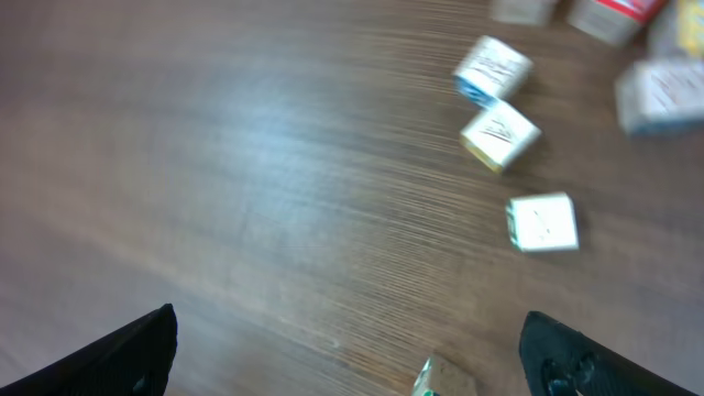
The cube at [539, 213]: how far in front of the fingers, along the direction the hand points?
Approx. 11.2 centimeters.
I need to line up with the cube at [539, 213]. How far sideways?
Probably 11.0 centimeters right.
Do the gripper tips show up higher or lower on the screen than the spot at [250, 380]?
In the image, the gripper tips appear higher than the spot at [250, 380].
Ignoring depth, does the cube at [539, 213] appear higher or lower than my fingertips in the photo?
The cube at [539, 213] is higher in the photo.
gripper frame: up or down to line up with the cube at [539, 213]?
The gripper should go down.
